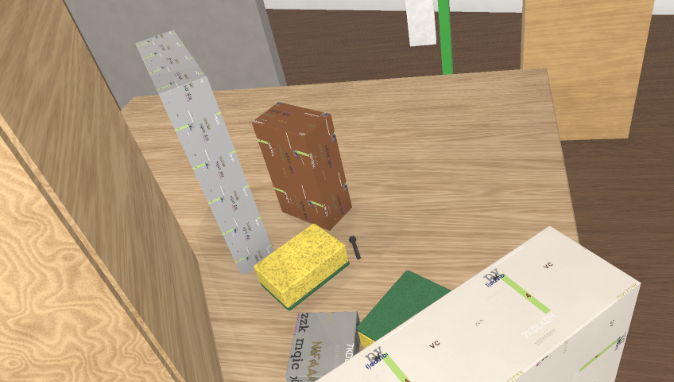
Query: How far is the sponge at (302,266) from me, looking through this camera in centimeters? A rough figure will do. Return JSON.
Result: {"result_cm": 66}
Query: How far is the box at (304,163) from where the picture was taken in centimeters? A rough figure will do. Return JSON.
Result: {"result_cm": 69}
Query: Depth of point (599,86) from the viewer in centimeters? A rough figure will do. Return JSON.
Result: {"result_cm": 186}
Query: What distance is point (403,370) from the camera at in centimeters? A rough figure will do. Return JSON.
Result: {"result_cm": 23}
